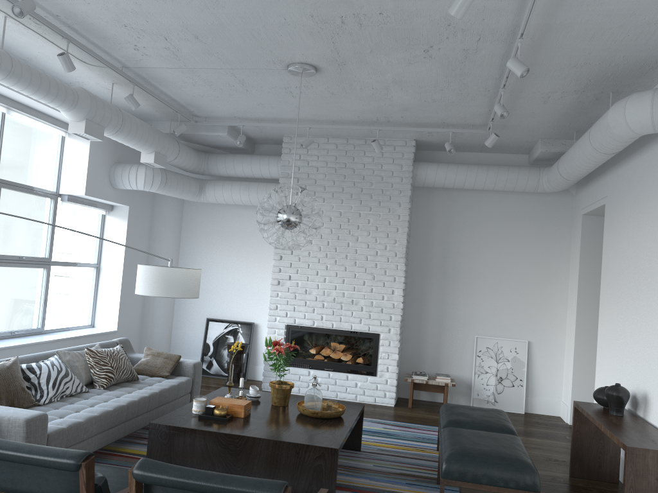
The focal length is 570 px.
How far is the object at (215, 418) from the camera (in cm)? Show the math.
Edges: (198, 418), (232, 418)
Real span ≈ 24.6 cm
Apparent span = 232 - 198 = 34 px
Depth = focal length * real span / apparent span = 570 * 24.6 / 34 = 412.4 cm
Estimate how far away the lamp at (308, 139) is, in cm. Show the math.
Edges: (309, 127), (302, 148)
Real span ≈ 24.4 cm
Apparent span = sqrt((309 - 302)^2 + (148 - 127)^2) = 22 px
Depth = focal length * real span / apparent span = 570 * 24.4 / 22 = 632.2 cm
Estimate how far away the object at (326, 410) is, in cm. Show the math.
Edges: (297, 409), (345, 409)
Real span ≈ 37.8 cm
Apparent span = 345 - 297 = 48 px
Depth = focal length * real span / apparent span = 570 * 37.8 / 48 = 448.9 cm
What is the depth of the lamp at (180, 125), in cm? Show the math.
Edges: (178, 115), (187, 128)
Real span ≈ 17.9 cm
Apparent span = sqrt((187 - 178)^2 + (128 - 115)^2) = 16 px
Depth = focal length * real span / apparent span = 570 * 17.9 / 16 = 637.7 cm
